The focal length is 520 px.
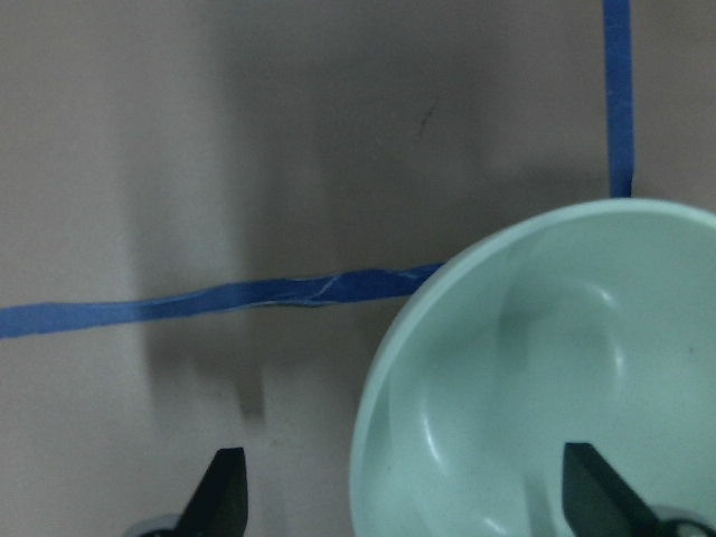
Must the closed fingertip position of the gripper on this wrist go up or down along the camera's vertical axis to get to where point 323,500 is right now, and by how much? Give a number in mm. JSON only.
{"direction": "down", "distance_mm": 25}

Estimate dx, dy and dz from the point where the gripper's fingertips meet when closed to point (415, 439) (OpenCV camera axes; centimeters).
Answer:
(0.5, -0.3, 0.7)

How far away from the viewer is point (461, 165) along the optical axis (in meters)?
0.177

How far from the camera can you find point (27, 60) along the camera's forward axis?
0.156 metres

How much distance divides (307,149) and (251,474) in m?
0.114

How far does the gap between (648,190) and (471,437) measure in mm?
109

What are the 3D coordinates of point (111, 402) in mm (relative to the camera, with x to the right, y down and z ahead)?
(-84, 44, 173)

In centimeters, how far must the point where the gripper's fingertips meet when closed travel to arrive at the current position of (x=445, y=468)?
2.2

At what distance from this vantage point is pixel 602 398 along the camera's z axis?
186 millimetres

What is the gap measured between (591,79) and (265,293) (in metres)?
0.133

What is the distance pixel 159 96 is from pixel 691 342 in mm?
188

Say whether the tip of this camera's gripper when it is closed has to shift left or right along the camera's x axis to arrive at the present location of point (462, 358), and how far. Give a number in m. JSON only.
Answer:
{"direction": "right", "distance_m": 0.021}

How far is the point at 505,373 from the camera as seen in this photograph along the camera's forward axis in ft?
0.586

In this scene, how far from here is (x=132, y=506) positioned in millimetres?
179

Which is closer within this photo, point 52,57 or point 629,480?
point 52,57

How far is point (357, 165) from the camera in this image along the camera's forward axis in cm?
17.2

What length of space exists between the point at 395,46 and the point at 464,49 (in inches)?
0.92

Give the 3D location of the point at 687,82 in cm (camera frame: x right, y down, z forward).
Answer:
(11.6, -6.7, 18.3)

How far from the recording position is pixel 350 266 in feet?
0.579

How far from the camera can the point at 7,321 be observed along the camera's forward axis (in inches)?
6.52

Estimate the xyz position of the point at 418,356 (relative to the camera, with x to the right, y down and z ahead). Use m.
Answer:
(0.018, 0.027, 0.162)

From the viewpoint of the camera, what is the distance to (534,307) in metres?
0.175

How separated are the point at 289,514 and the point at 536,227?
132 millimetres
